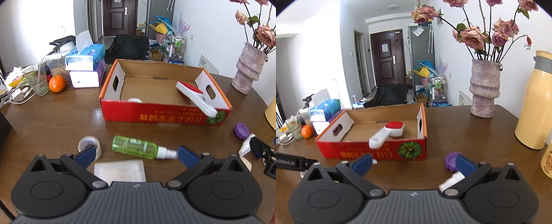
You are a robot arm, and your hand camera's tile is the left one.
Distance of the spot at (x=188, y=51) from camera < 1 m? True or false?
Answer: False
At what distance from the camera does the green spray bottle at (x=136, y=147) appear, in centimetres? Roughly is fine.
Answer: 23 cm or so.
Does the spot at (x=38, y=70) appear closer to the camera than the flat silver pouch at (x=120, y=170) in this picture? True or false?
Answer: False
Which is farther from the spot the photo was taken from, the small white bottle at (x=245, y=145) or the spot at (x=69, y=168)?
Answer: It's the small white bottle at (x=245, y=145).
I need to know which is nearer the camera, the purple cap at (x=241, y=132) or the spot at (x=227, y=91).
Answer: It looks like the purple cap at (x=241, y=132) is nearer.
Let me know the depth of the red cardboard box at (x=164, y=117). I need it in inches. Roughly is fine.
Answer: Somewhere near 12 in.
